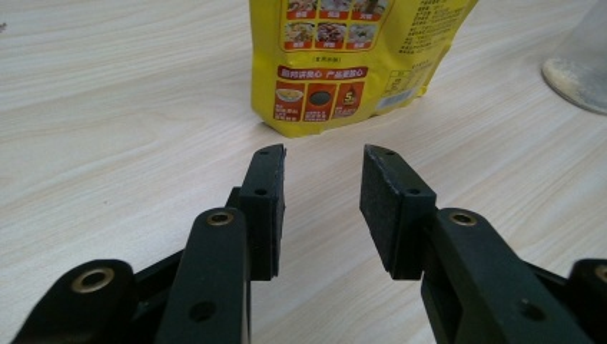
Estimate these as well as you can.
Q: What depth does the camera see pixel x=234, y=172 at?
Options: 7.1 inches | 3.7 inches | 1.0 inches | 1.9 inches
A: 7.1 inches
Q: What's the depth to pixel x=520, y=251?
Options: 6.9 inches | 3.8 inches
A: 6.9 inches
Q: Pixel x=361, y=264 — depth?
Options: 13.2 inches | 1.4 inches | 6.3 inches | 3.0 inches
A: 6.3 inches
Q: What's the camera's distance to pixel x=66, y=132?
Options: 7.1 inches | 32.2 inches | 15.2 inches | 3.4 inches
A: 7.1 inches
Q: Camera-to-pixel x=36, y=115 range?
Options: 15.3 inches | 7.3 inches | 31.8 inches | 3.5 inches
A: 7.3 inches
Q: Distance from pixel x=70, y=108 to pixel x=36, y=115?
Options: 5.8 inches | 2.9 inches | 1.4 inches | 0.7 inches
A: 0.7 inches
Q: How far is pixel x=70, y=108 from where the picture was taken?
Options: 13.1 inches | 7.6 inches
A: 7.6 inches
